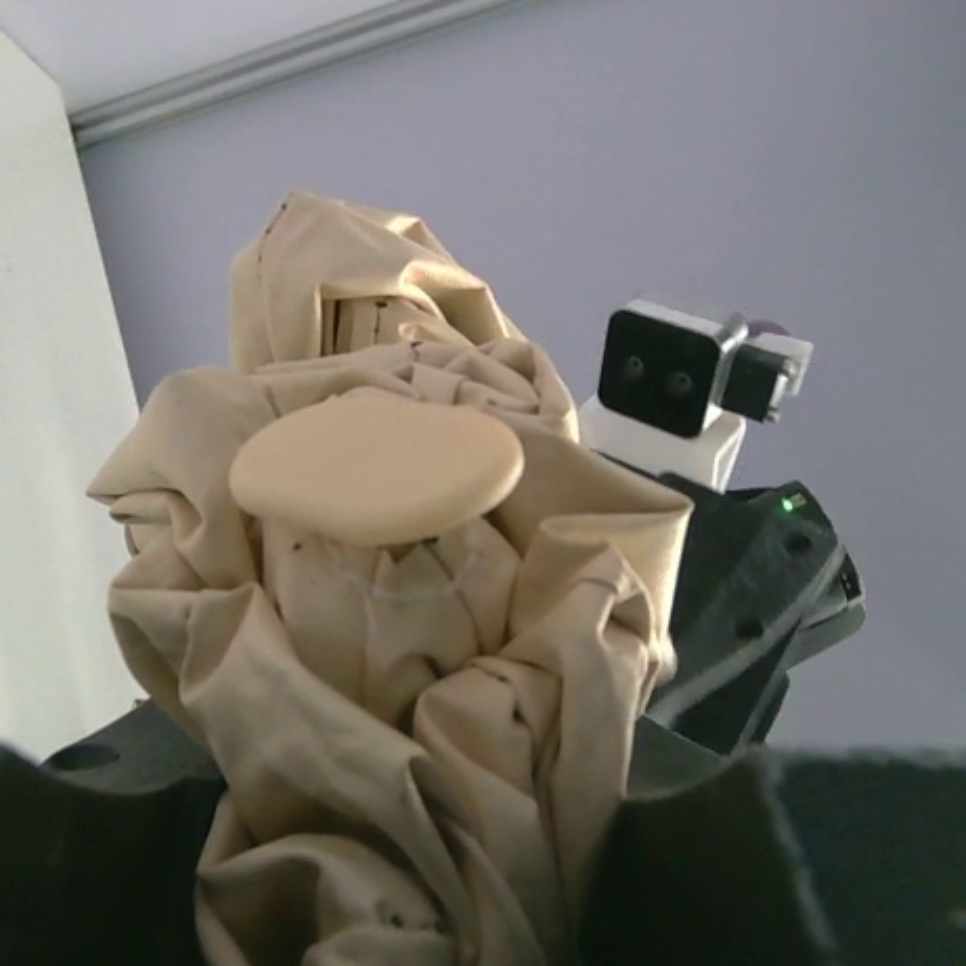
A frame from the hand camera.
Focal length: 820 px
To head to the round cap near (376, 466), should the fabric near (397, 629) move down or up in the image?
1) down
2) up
2
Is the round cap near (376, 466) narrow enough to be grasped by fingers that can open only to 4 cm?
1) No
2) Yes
2
